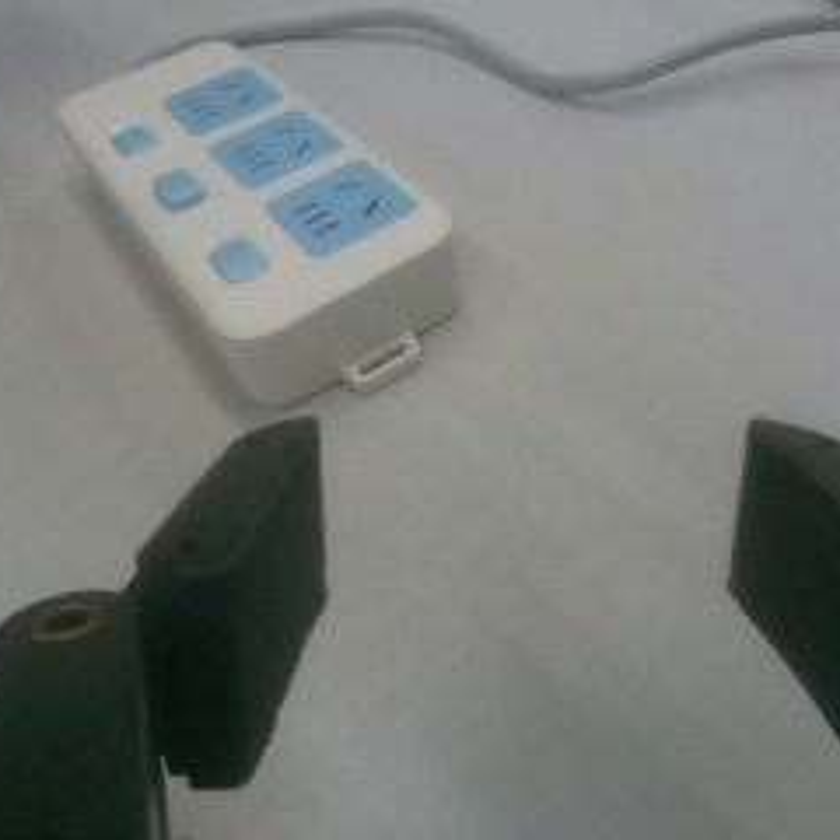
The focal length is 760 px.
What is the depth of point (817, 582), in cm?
8.2
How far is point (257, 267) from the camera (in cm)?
20.3
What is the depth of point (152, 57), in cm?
33.0
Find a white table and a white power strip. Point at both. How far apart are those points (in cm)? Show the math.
White table: at (813, 285), depth: about 22.1 cm
White power strip: at (257, 218), depth: about 21.7 cm
Difference across the image: about 16.2 cm
Depth difference = 22.1 - 21.7 = 0.4 cm
Total distance = sqrt(difference across the image^2 + depth difference^2) = sqrt(16.2^2 + 0.4^2) = 16.2 cm
